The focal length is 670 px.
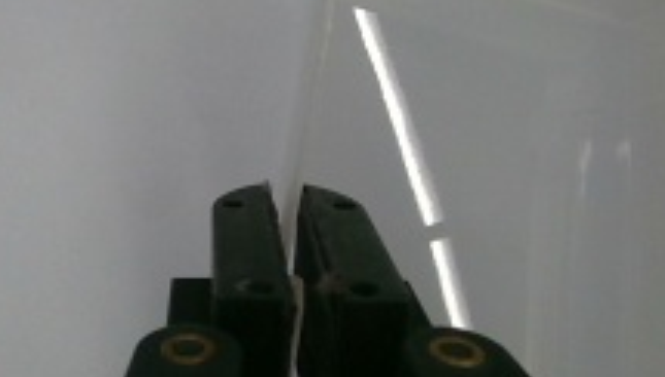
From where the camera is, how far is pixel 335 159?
0.164 m

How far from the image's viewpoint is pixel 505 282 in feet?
0.543

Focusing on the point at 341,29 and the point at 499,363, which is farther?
the point at 341,29

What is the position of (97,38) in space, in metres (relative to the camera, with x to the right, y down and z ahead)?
(-0.057, -0.037, 0.156)

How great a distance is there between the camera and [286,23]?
6.85 inches

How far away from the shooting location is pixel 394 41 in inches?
7.13

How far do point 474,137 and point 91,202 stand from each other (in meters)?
0.096

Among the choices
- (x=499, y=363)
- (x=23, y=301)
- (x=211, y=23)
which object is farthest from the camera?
(x=211, y=23)

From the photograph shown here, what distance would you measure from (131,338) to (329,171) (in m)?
0.060

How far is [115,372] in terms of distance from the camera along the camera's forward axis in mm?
133

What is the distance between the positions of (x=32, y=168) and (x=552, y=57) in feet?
0.456

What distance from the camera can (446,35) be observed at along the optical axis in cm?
18.7

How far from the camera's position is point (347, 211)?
0.321 ft

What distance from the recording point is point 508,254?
17.0cm

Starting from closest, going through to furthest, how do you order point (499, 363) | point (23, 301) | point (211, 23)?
1. point (499, 363)
2. point (23, 301)
3. point (211, 23)

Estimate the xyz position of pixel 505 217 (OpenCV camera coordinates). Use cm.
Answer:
(4.1, 0.7, 17.3)

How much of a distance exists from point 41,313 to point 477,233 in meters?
0.103

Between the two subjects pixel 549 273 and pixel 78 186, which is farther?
pixel 549 273

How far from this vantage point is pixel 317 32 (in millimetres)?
175

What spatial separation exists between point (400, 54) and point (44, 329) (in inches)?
4.38

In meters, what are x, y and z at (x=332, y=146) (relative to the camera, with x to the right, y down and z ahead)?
(-0.001, -0.010, 0.165)

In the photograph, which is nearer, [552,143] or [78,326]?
[78,326]
